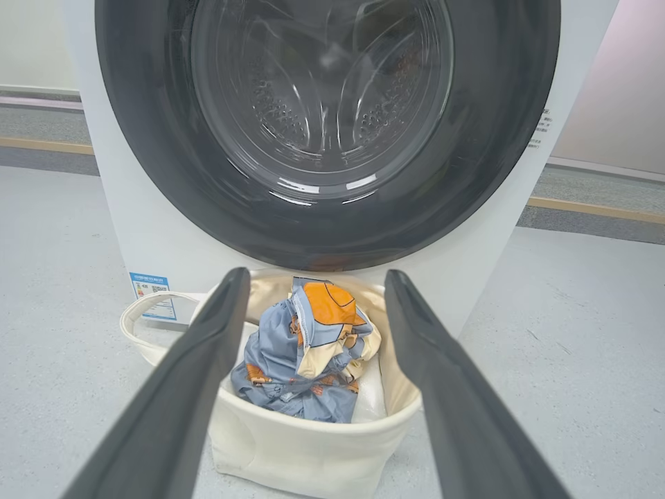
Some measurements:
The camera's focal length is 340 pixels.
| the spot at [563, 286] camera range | 97.6 centimeters |
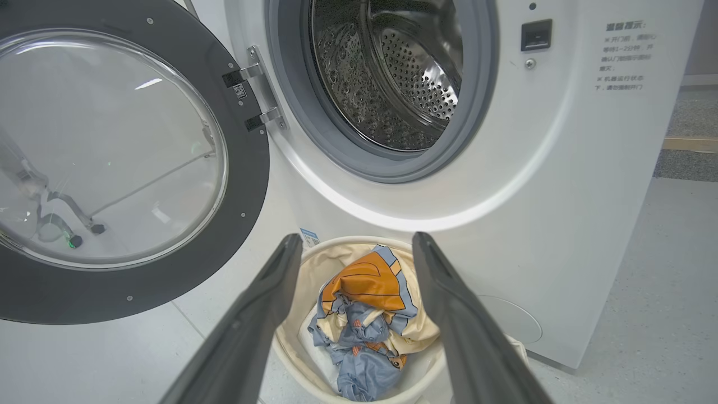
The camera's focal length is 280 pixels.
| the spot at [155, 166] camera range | 41.7 centimeters |
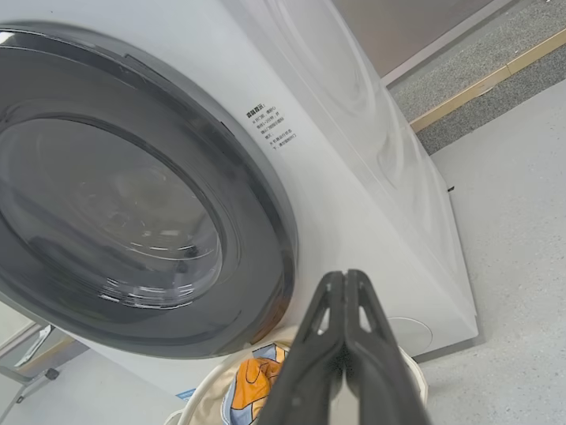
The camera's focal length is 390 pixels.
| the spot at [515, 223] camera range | 70.0 centimeters |
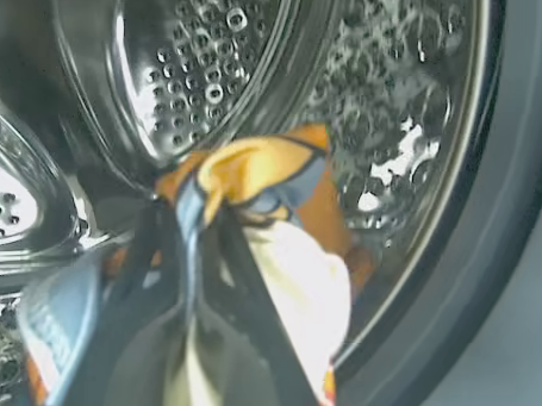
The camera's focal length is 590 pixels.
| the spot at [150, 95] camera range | 42.6 centimeters |
